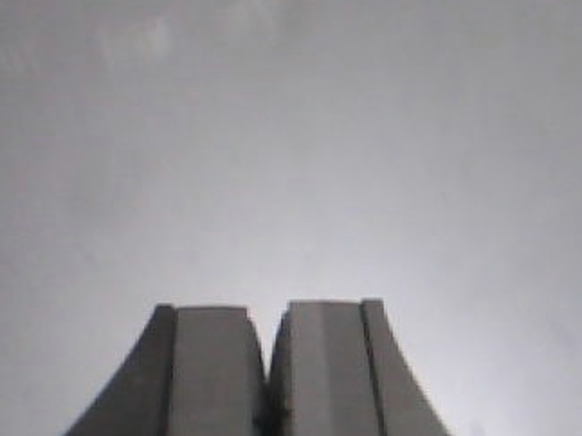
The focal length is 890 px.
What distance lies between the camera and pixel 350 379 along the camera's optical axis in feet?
0.324

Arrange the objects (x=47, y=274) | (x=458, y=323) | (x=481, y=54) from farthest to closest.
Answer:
(x=481, y=54) → (x=458, y=323) → (x=47, y=274)

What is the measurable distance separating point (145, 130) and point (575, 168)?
163 mm

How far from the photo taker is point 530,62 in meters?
0.344

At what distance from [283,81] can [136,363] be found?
219 mm

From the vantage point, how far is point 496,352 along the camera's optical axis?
1.020 feet

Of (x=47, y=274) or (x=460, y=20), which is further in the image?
(x=460, y=20)

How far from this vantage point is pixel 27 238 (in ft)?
0.884

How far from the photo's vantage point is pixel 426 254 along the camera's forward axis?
12.27 inches

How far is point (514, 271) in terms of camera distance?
32.1cm

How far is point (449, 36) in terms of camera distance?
33.6 centimetres

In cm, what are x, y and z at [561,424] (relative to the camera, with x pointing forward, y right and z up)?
(31.2, 9.1, -6.9)

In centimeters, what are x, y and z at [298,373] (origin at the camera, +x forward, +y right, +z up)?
(9.8, 0.1, -1.7)

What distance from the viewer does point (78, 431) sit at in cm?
8.8

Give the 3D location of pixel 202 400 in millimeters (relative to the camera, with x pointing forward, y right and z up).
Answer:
(93, -9, -19)

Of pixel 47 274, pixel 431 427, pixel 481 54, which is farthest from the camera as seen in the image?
pixel 481 54

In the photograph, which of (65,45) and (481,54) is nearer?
(65,45)

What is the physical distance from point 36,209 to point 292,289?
8.5cm

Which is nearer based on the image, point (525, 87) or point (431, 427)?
point (431, 427)

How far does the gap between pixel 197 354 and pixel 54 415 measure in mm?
176

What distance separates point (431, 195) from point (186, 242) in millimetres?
91

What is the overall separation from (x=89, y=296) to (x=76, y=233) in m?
0.020

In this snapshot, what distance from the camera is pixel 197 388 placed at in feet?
0.310
